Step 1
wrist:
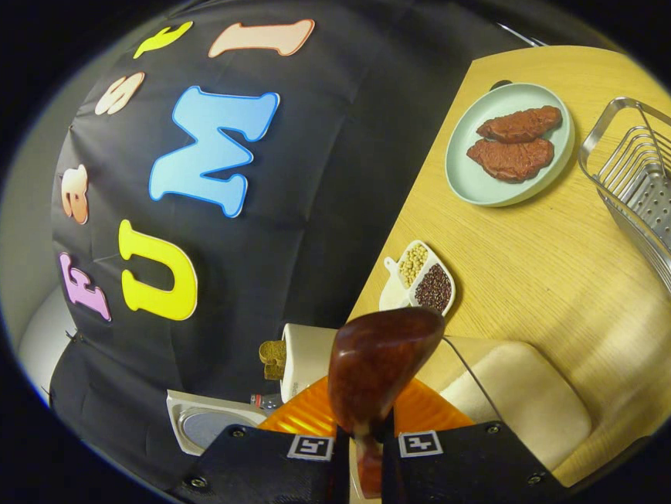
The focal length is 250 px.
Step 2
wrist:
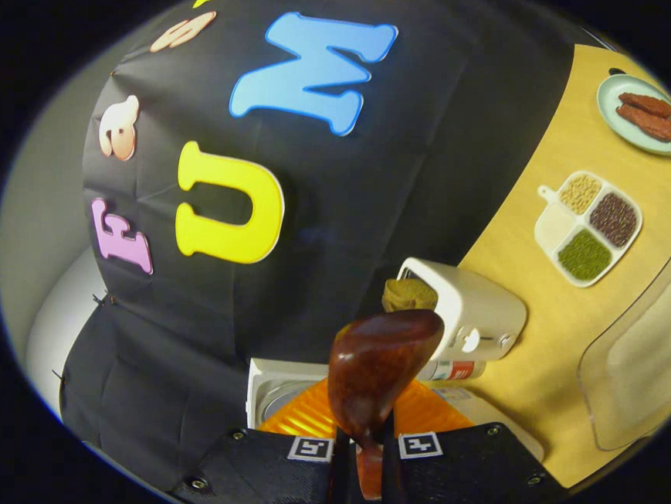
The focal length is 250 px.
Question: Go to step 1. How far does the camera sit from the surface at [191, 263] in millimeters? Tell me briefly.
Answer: Its depth is about 594 mm.

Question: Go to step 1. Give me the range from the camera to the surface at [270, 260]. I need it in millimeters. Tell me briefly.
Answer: Roughly 620 mm from the viewpoint.

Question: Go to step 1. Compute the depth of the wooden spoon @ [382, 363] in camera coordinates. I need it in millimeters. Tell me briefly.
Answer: Roughly 64 mm.

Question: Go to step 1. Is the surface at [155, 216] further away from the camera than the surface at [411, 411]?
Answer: yes

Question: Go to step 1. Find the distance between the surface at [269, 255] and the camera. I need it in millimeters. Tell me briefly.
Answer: 614 mm, roughly.

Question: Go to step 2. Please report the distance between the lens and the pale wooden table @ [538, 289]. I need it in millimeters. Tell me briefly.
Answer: Roughly 296 mm.

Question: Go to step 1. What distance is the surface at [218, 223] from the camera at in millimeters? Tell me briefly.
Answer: 576 mm from the camera.

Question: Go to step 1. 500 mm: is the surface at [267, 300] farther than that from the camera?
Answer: yes

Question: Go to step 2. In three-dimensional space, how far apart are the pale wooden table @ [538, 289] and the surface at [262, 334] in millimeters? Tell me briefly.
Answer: Just about 764 mm.

